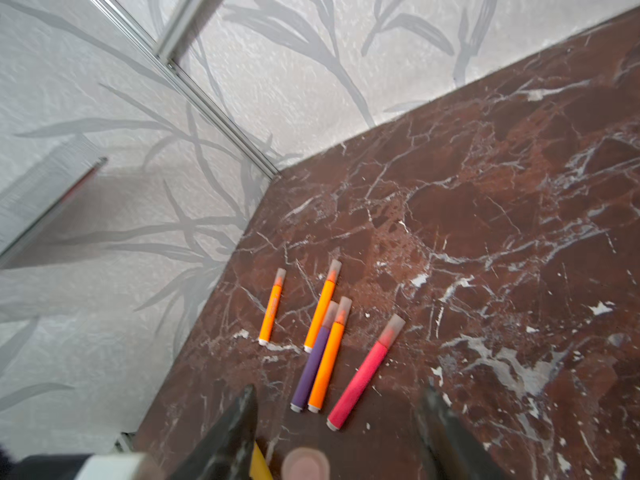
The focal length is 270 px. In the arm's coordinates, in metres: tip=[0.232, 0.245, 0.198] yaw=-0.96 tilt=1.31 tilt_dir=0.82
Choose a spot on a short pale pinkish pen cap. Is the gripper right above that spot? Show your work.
Short pale pinkish pen cap: pixel (395, 324)
Going straight down, the gripper lands at: (485, 462)
Error right in the image: about -0.050 m
Error up in the image: about 0.120 m
Image right, in the arm's axes = (cos(yaw), sin(yaw)) = (cos(-0.96), sin(-0.96)) = (0.574, -0.819)
Image up, in the arm's axes = (-sin(yaw), cos(yaw)) = (0.819, 0.574)
Move = error right * image right + error up * image up = -0.050 * (0.574, -0.819) + 0.120 * (0.819, 0.574) = (0.070, 0.110) m
Goal = tip + move = (0.232, 0.245) + (0.070, 0.110) = (0.302, 0.355) m
Length of the move = sqrt(0.070^2 + 0.110^2) = 0.130 m
Lined up (within 0.02 m)? 0.130 >= 0.02, so no
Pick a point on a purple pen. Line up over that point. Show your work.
Purple pen: pixel (313, 364)
Going straight down, the gripper lands at: (485, 462)
Error right in the image: about -0.170 m
Error up in the image: about 0.107 m
Image right, in the arm's axes = (cos(yaw), sin(yaw)) = (cos(-0.96), sin(-0.96)) = (0.574, -0.819)
Image up, in the arm's axes = (-sin(yaw), cos(yaw)) = (0.819, 0.574)
Move = error right * image right + error up * image up = -0.170 * (0.574, -0.819) + 0.107 * (0.819, 0.574) = (-0.010, 0.201) m
Goal = tip + move = (0.232, 0.245) + (-0.010, 0.201) = (0.222, 0.446) m
Length of the move = sqrt((-0.010)^2 + 0.201^2) = 0.201 m
Lined up already (within 0.02 m)? 0.201 >= 0.02, so no
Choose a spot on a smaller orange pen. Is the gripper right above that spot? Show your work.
Smaller orange pen: pixel (270, 314)
Going straight down, the gripper lands at: (485, 462)
Error right in the image: about -0.269 m
Error up in the image: about 0.208 m
Image right, in the arm's axes = (cos(yaw), sin(yaw)) = (cos(-0.96), sin(-0.96)) = (0.574, -0.819)
Image up, in the arm's axes = (-sin(yaw), cos(yaw)) = (0.819, 0.574)
Move = error right * image right + error up * image up = -0.269 * (0.574, -0.819) + 0.208 * (0.819, 0.574) = (0.016, 0.340) m
Goal = tip + move = (0.232, 0.245) + (0.016, 0.340) = (0.248, 0.585) m
Length of the move = sqrt(0.016^2 + 0.340^2) = 0.340 m
Lined up (within 0.02 m)? 0.340 >= 0.02, so no
